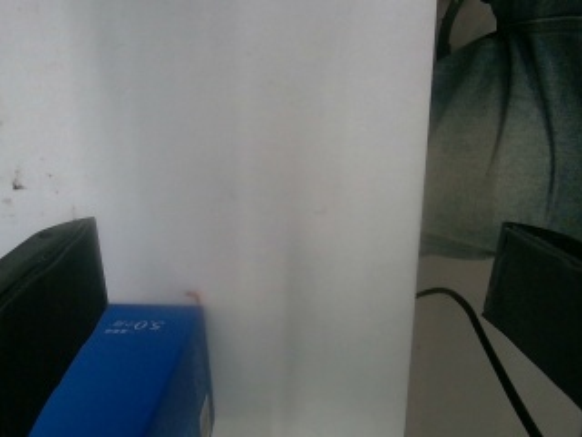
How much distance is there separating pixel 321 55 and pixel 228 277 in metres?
0.148

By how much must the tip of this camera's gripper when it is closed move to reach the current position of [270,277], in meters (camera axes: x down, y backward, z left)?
(0.031, -0.146, 0.013)

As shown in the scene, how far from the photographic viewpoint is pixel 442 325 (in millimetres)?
1030

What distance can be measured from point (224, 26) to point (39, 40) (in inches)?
4.38

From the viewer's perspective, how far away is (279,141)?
0.775ft

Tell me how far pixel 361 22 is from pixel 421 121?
0.211 feet

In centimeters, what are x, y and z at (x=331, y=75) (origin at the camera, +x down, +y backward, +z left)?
(-8.1, -22.7, -2.3)

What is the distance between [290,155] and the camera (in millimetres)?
239

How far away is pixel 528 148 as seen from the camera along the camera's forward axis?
0.344 meters

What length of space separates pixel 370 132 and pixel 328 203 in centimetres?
4.8

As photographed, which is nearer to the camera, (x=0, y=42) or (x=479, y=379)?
(x=0, y=42)

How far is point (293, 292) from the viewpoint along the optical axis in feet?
0.862

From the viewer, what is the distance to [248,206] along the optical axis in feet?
0.810

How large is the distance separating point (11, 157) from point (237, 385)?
8.57 inches

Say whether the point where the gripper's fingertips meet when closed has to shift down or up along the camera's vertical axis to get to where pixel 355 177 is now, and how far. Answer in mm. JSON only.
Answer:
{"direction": "up", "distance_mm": 32}

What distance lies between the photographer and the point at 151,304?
0.262m

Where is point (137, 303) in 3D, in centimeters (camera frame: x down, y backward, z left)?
(5.9, -26.5, 10.7)

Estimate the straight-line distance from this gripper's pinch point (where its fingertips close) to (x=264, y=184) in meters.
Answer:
0.133

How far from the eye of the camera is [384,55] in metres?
0.224

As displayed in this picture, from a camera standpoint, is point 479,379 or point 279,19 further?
point 479,379

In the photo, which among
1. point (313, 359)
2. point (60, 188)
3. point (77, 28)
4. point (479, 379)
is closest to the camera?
point (77, 28)

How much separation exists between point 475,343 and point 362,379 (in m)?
0.902

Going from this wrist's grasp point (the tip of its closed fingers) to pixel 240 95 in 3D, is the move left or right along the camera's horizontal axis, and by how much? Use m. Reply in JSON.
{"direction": "left", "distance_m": 0.029}

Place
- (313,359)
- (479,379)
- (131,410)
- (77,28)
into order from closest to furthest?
(131,410) → (77,28) → (313,359) → (479,379)

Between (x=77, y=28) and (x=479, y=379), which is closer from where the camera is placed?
(x=77, y=28)

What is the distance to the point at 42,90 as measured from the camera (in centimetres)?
22.7

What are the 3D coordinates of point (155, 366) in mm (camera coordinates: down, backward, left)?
(78, -200, 71)
